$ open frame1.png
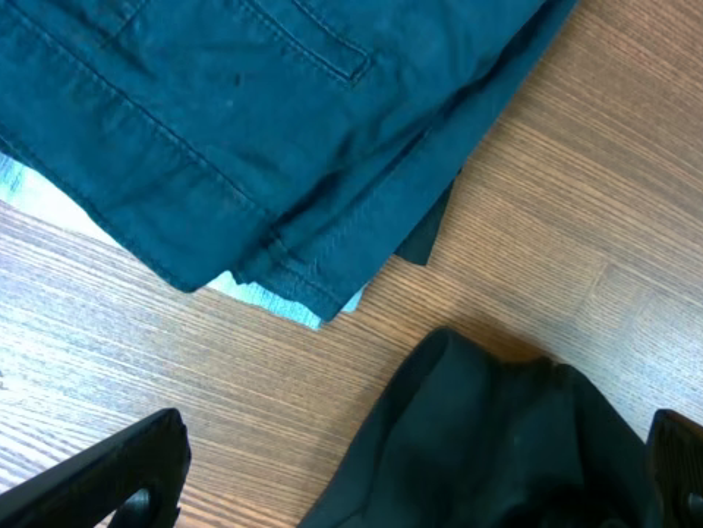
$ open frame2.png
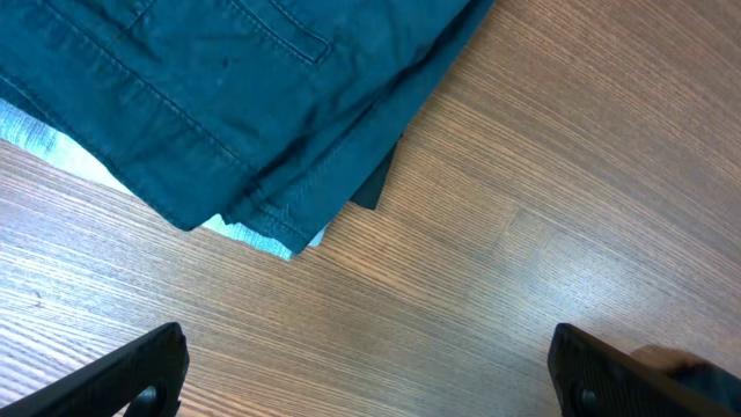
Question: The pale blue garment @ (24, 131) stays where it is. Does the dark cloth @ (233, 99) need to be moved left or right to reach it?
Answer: left

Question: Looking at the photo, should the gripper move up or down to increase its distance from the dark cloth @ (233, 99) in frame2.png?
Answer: down

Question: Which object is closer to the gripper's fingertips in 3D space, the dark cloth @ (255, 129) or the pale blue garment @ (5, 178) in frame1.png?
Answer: dark cloth

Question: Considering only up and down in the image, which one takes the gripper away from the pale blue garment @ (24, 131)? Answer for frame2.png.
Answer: down

